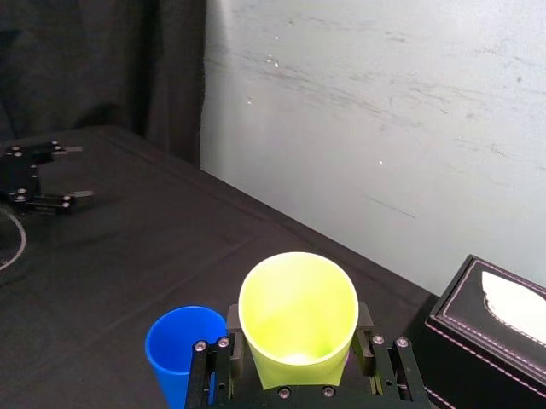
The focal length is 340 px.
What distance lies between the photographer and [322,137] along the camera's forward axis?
2.569 feet

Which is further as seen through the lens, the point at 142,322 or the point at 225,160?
the point at 225,160

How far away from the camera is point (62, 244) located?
461mm

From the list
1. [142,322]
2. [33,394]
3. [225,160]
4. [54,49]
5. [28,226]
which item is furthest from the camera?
[225,160]

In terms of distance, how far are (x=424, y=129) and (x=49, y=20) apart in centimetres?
78.1

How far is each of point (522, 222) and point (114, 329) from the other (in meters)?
0.64

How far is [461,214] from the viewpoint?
0.63 metres

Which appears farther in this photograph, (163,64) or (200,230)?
(163,64)

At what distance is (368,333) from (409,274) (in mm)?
652

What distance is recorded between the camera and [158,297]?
0.40 metres

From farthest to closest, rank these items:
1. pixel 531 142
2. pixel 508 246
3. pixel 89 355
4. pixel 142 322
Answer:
pixel 508 246 > pixel 531 142 > pixel 142 322 > pixel 89 355

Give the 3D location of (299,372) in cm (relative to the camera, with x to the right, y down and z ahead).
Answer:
(1.0, 7.1, 14.5)

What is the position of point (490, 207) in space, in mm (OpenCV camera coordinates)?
(382, -4, 596)

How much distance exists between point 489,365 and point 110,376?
332mm

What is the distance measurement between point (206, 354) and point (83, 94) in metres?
0.82

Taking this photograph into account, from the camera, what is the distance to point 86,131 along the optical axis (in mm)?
799

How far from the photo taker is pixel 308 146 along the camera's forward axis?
0.82m

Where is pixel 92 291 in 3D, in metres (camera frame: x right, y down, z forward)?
(-0.218, 0.097, 0.396)

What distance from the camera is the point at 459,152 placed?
1.966 ft

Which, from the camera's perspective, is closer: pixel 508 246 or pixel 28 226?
pixel 28 226

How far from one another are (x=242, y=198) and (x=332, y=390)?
1.644ft

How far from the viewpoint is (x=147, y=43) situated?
794 millimetres

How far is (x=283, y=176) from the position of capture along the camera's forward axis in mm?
907
